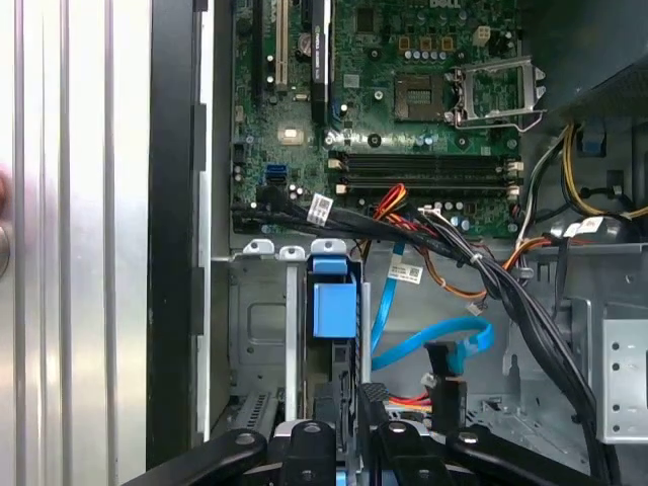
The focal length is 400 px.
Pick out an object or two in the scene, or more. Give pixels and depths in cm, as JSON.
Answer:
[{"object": "motherboard", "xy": [285, 133], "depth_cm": 33.9}]

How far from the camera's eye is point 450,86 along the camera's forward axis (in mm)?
343

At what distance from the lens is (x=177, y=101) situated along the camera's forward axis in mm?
181

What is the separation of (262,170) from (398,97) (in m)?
0.131

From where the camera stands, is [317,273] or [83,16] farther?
[83,16]

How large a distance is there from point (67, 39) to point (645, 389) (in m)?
0.491

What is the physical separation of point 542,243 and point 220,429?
0.276 m

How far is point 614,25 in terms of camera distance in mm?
246

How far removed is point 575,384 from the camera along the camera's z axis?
225 millimetres

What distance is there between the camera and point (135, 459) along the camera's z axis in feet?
1.153

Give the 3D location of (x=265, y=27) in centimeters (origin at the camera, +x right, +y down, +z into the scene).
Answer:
(-4.7, -18.6, 33.8)

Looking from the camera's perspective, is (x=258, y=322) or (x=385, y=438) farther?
(x=258, y=322)

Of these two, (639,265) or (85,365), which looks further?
(85,365)

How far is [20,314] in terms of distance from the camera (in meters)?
0.352

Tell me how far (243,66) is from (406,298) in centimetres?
24.5

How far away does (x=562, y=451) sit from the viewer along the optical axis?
26.8 cm

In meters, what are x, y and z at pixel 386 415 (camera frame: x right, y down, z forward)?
(0.021, 0.054, 0.128)

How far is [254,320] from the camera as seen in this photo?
34.8 centimetres
